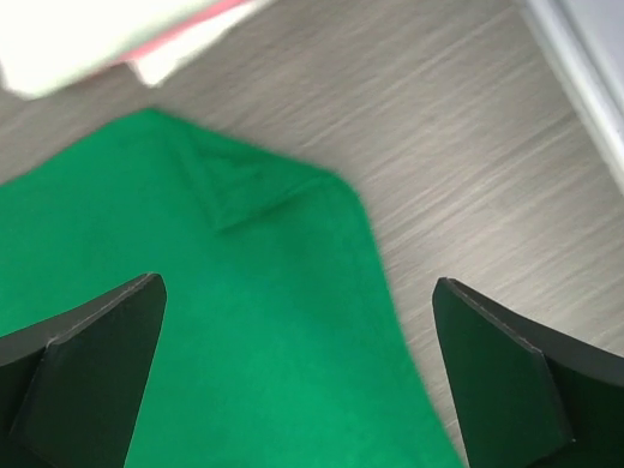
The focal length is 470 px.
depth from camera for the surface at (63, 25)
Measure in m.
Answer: approx. 0.250 m
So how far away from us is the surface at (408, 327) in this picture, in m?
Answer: approx. 0.332 m
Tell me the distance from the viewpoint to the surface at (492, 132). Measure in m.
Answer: approx. 0.319 m
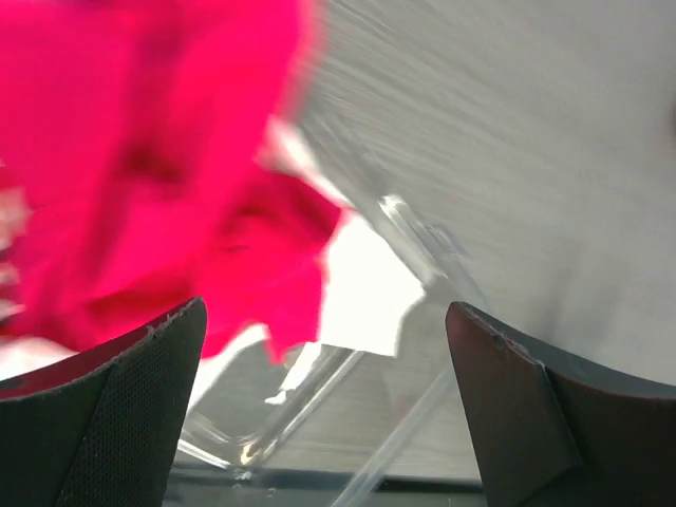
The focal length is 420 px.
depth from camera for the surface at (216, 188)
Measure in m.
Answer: approx. 0.252 m
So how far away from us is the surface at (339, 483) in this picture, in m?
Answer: approx. 0.432 m
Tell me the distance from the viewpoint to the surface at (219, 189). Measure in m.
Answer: approx. 0.252 m
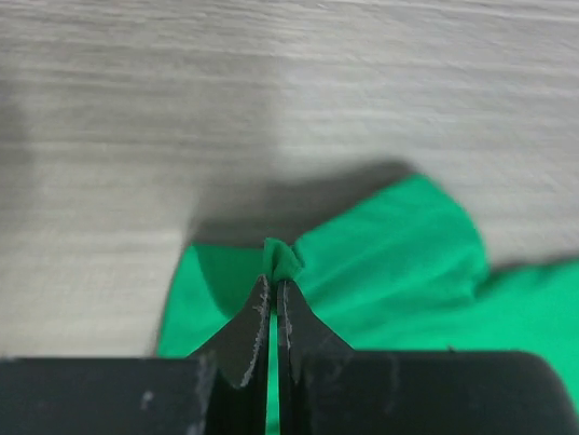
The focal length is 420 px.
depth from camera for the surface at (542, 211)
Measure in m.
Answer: approx. 0.248 m
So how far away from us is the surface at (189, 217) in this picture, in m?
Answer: approx. 0.208 m
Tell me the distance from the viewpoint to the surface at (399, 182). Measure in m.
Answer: approx. 0.221 m
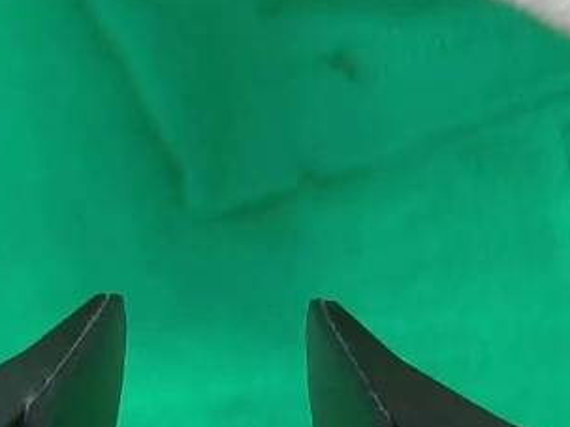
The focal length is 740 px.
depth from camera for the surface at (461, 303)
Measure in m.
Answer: approx. 0.170 m
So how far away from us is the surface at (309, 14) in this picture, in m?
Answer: approx. 0.148 m
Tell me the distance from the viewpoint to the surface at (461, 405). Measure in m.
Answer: approx. 0.093 m
